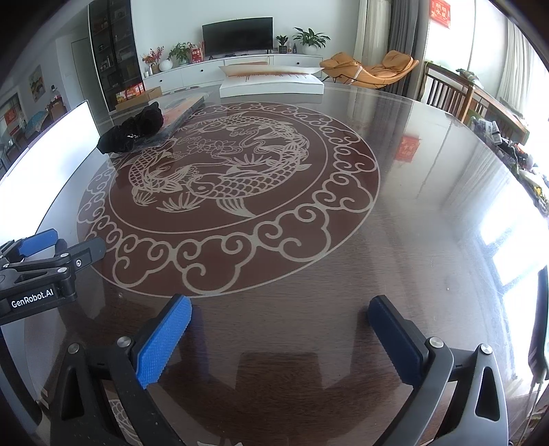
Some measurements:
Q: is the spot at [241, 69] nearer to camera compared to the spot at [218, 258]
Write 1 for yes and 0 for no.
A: 0
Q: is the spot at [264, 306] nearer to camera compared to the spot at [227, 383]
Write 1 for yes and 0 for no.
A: 0
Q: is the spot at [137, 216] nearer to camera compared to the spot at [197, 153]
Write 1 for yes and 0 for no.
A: 1
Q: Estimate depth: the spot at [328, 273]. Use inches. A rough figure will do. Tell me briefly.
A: The z-distance from the camera to the spot at [328, 273] is 5 in.
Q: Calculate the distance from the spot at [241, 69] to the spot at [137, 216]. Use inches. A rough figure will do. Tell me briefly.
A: As the crow flies, the spot at [241, 69] to the spot at [137, 216] is 16 in.
